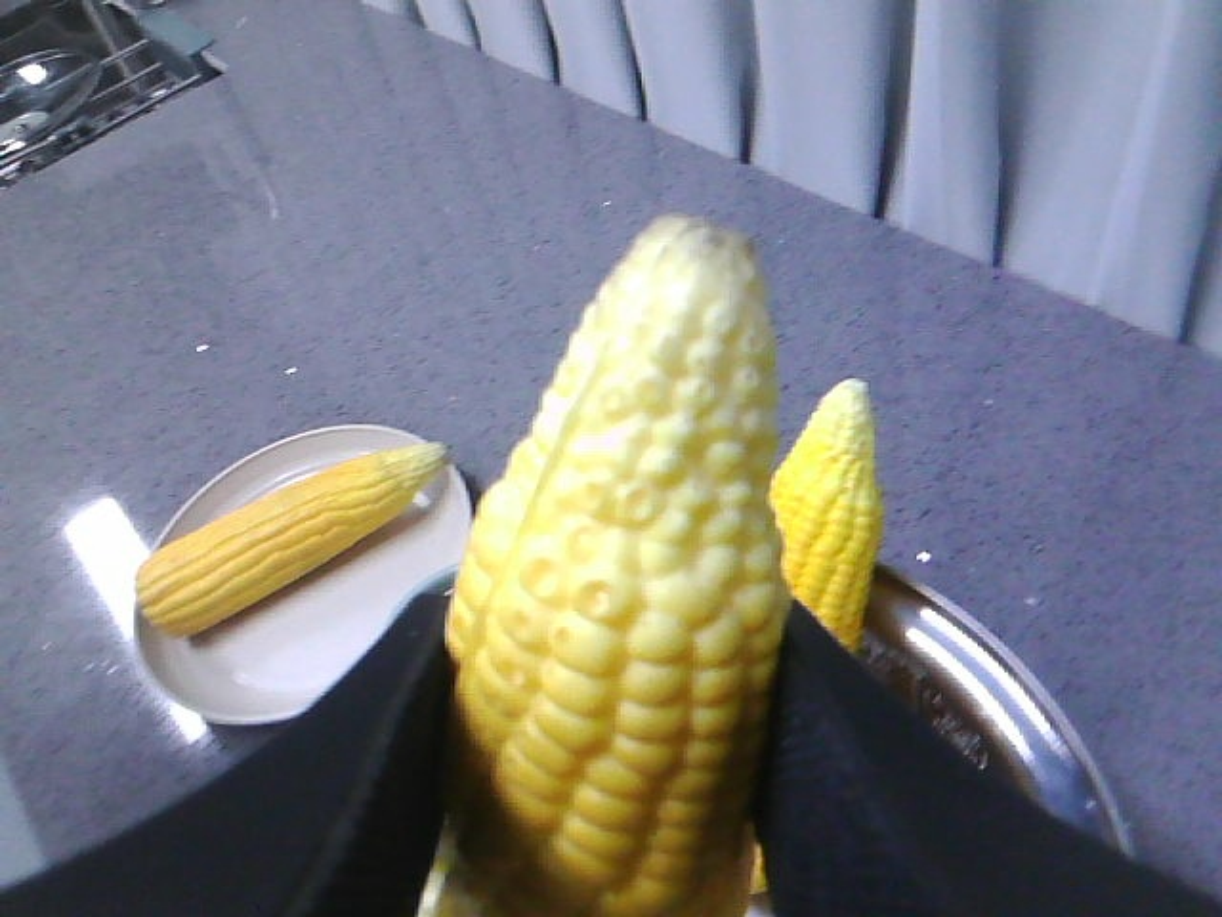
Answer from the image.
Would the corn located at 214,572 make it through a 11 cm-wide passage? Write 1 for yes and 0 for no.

1

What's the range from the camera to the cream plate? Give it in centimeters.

51.1 cm

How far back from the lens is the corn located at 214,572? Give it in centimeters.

51.1 cm

